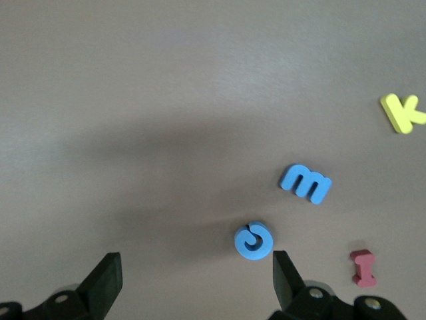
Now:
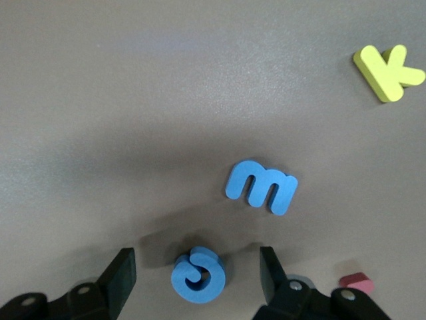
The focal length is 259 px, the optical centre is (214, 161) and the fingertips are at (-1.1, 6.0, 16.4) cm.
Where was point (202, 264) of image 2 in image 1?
[258, 233]
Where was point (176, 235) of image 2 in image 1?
[239, 211]
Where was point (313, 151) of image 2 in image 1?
[343, 162]
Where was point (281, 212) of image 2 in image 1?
[316, 202]
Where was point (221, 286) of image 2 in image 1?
[270, 248]
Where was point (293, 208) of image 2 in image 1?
[325, 200]
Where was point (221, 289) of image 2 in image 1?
[269, 250]
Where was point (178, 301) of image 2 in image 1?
[237, 258]
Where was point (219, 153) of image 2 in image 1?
[276, 155]
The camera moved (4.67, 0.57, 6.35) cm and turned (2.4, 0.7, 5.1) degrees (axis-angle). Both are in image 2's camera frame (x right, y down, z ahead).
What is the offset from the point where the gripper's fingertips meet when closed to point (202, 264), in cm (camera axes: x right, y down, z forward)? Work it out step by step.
Same point in image 1: (258, 233)
Lens distortion: small
With the camera's turn undone = (258, 233) rotated by (-2.4, -0.7, -5.1) degrees = (262, 241)
Disparity in x = 262 - 202 = 60 px
Pixels from centre = 262 - 214 = 48 px
Depth = (focal length * move right - pixels from centre * move ahead) / disparity = (259 * 4.67 - 48 * 6.35) / 60 = (1209.53 - 304.8) / 60 = 904.73 / 60 = 15.1 cm
Right of the camera = (x - centre x) * depth / focal length = (202 - 214) * 15.1 / 259 = -0.7 cm
Down from the camera = (y - centre y) * depth / focal length = (264 - 161) * 15.1 / 259 = 6.0 cm
Offset = (right, down, depth) - fingertips = (-0.7, 6.0, 15.1) - (-1.1, 6.0, 16.4) = (0.4, 0.0, -1.3) cm
Is that point where the fingertips would close? yes
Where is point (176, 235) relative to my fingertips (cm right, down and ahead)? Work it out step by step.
Same point in image 1: (239, 211)
Lens distortion: small
With the camera's turn undone = (239, 211) rotated by (-2.4, -0.7, -5.1) degrees = (241, 220)
Disparity in x = 241 - 176 = 65 px
Pixels from centre = 241 - 214 = 27 px
Depth = (focal length * move right - pixels from centre * move ahead) / disparity = (259 * 4.67 - 27 * 6.35) / 65 = (1209.53 - 171.45) / 65 = 1038.08 / 65 = 16.0 cm
Right of the camera = (x - centre x) * depth / focal length = (176 - 214) * 16.0 / 259 = -2.3 cm
Down from the camera = (y - centre y) * depth / focal length = (235 - 161) * 16.0 / 259 = 4.6 cm
Offset = (right, down, depth) - fingertips = (-2.3, 4.6, 16.0) - (-1.1, 6.0, 16.4) = (-1.2, -1.4, -0.4) cm
Is that point where the fingertips would close? maybe
